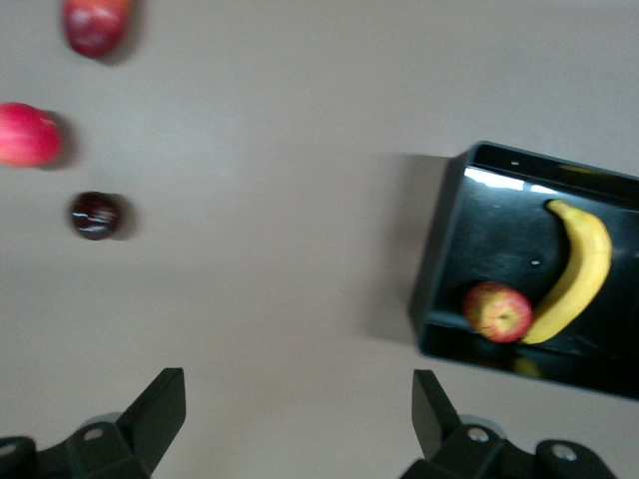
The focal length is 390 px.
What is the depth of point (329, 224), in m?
0.51
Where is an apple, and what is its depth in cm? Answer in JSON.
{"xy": [495, 311], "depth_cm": 45.5}
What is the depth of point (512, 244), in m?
0.51
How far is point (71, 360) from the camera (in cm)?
54.2
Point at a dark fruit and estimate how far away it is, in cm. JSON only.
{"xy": [95, 215], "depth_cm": 46.0}
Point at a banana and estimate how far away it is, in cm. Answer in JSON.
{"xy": [579, 274], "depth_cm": 47.7}
